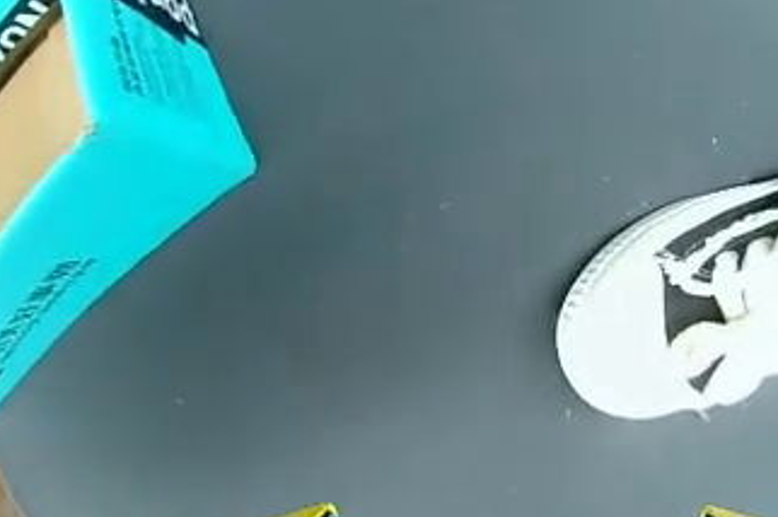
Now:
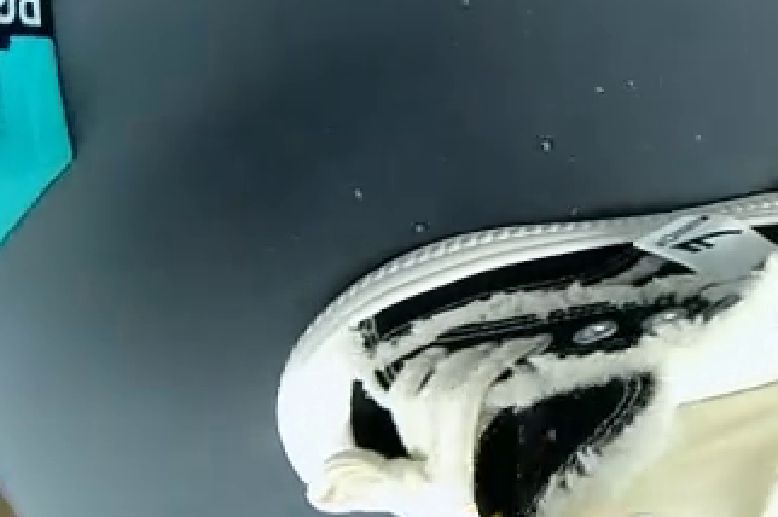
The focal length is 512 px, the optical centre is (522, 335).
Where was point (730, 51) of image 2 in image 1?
out of view
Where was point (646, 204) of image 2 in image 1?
out of view
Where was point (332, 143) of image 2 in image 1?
[569, 145]
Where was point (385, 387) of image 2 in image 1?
[705, 280]
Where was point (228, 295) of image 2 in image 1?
[472, 280]
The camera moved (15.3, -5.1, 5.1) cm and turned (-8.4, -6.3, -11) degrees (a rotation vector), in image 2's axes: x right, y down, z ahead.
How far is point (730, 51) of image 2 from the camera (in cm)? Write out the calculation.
Match in image 1: out of view, so can't triangulate
Depth ≈ 16.4 cm
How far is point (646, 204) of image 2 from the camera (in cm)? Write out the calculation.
Match in image 1: out of view, so can't triangulate
Depth ≈ 18.9 cm
